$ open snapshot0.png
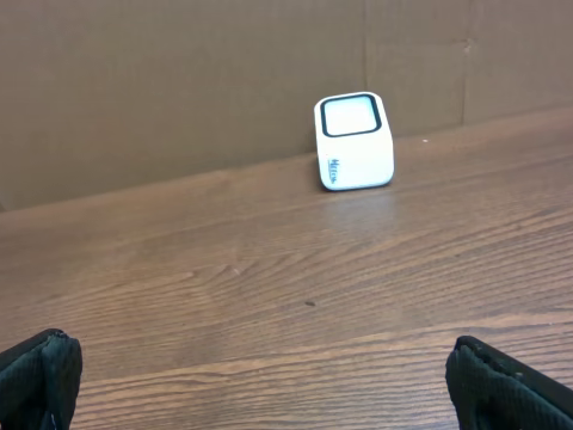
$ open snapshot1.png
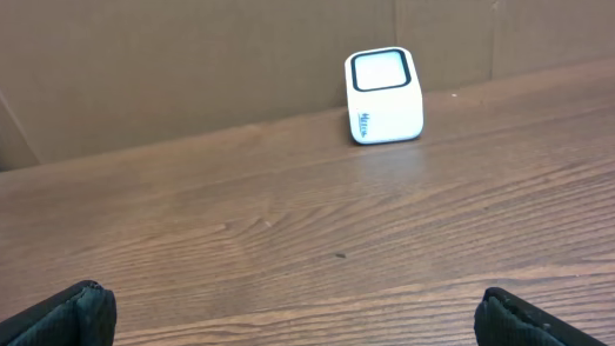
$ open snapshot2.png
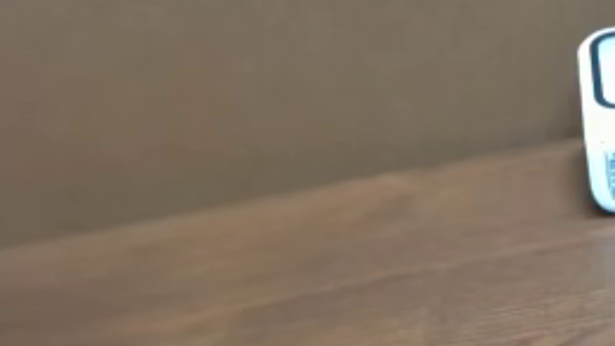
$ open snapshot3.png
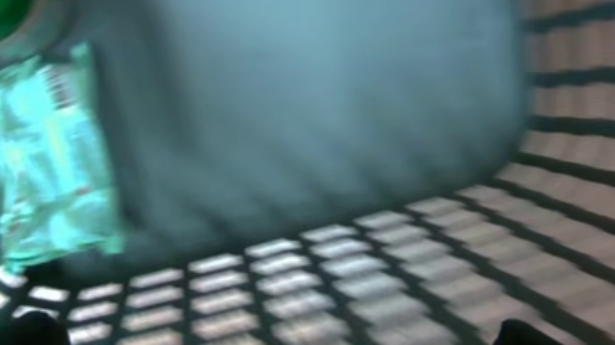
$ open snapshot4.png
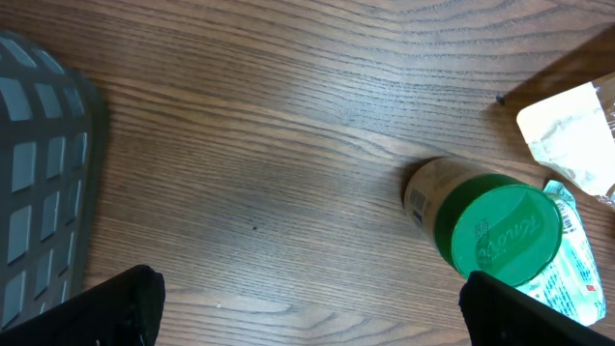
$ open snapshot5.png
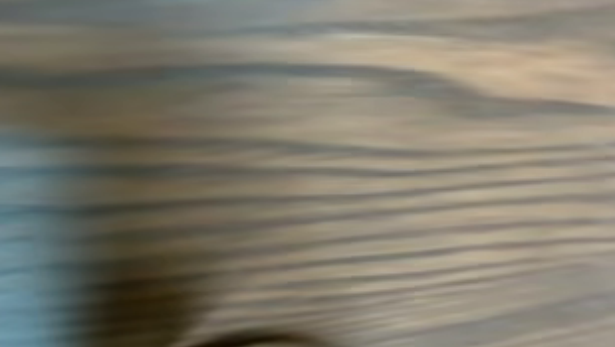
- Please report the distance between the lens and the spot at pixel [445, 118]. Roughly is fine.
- 12cm
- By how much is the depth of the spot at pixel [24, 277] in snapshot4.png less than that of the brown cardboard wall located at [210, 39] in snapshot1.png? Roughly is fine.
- 42cm
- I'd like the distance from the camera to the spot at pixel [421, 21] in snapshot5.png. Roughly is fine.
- 11cm
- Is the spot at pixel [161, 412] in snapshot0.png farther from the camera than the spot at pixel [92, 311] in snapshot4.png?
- Yes
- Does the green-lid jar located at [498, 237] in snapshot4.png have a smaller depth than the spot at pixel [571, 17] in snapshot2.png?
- Yes
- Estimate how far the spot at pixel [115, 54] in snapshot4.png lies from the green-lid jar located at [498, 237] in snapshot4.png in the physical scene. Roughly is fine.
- 28cm
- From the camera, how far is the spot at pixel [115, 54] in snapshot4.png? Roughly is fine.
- 23cm
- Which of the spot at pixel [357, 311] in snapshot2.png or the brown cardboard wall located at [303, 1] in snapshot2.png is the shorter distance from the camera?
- The spot at pixel [357, 311] in snapshot2.png
